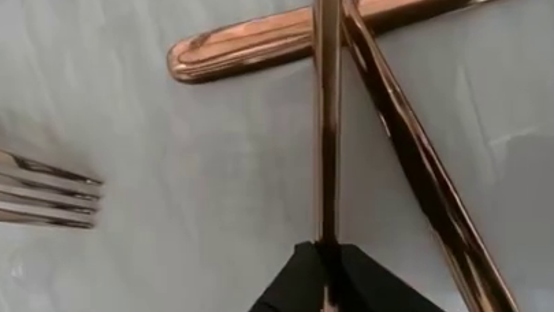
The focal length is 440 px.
[request] What depth does the camera see the point at [465, 167] at?
A: 3.8 inches
B: 5.6 inches
C: 2.5 inches
[reply] A: 3.8 inches
[request] Report the depth value at the point at [309, 266].
A: 1.0 inches
B: 1.9 inches
C: 3.5 inches
D: 0.6 inches
[reply] C: 3.5 inches
[request] What distance is the point at [442, 300] from the camera at?
A: 7.0 inches
B: 4.0 inches
[reply] B: 4.0 inches
[request] The point at [93, 74] is how far from the camera?
A: 2.1 inches
B: 4.2 inches
C: 8.5 inches
D: 1.0 inches
[reply] B: 4.2 inches
[request] depth of the point at [4, 30]
A: 7.5 inches
B: 4.2 inches
[reply] B: 4.2 inches
[request] depth from camera for the point at [357, 163]
A: 1.8 inches
B: 3.9 inches
C: 8.6 inches
[reply] B: 3.9 inches
[request] How far is it from the point at [498, 240] over to the point at [309, 266]?
A: 7.0 inches
B: 0.9 inches
C: 3.5 inches
D: 1.7 inches
[reply] D: 1.7 inches
[request] Where along the depth axis is the point at [498, 240], counting from the camera?
A: 3.8 inches
B: 6.3 inches
C: 2.3 inches
D: 10.2 inches
[reply] A: 3.8 inches
